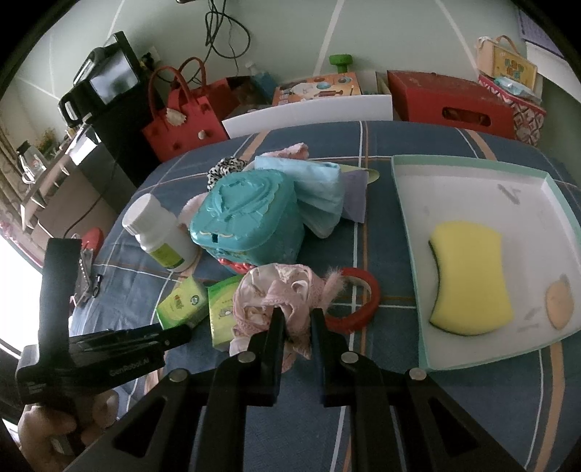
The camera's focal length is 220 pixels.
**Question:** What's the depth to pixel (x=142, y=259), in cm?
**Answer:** 30.3 cm.

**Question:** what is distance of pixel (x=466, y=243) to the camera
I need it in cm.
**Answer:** 14.7 cm.

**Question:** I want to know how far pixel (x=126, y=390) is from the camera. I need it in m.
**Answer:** 0.183 m.

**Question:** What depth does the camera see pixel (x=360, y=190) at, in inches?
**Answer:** 8.8 in.

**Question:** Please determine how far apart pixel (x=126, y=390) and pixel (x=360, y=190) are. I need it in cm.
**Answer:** 37.0 cm.

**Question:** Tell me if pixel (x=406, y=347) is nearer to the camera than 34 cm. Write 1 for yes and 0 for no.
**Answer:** 1

